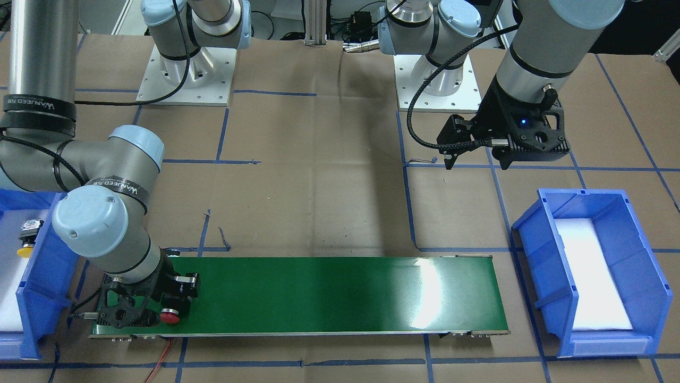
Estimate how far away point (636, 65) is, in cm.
122.8
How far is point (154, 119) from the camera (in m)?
1.024
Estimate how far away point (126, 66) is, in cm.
111.0
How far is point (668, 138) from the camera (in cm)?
108.8
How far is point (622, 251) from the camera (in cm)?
79.9
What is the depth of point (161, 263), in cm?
57.1
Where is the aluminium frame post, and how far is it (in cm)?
(316, 10), 109.0 cm
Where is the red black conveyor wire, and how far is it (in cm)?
(169, 341), 73.3 cm
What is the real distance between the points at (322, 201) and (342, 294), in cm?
25.8
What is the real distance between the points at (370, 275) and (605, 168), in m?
0.744
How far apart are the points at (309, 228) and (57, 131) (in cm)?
51.2
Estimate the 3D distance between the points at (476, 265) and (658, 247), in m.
0.495
